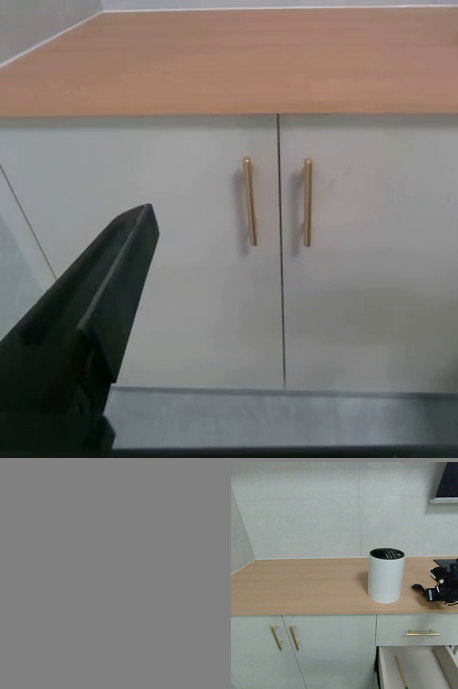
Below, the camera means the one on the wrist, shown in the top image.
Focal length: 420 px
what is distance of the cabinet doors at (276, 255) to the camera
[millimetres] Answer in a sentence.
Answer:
The cabinet doors at (276, 255) appears at a camera distance of 663mm.
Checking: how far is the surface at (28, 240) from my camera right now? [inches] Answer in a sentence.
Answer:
The camera sees the surface at (28, 240) at a depth of 28in.
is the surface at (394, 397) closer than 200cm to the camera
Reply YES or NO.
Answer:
YES
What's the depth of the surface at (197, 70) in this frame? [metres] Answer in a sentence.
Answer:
Measured from the camera, the surface at (197, 70) is 0.61m away.
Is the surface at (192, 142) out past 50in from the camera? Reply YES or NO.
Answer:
NO
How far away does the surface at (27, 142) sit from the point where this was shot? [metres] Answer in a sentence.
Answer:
The depth of the surface at (27, 142) is 0.59m.
